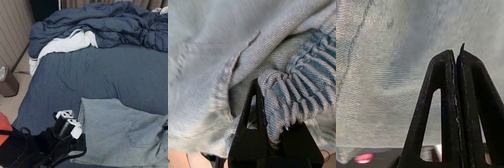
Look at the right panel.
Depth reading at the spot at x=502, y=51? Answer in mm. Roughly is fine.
224 millimetres
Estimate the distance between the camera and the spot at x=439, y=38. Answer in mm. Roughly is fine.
201 millimetres
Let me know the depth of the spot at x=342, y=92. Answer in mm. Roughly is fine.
189 millimetres
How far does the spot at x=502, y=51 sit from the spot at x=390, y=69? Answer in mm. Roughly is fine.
79 millimetres
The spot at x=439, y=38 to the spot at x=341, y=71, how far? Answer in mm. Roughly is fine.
61 millimetres
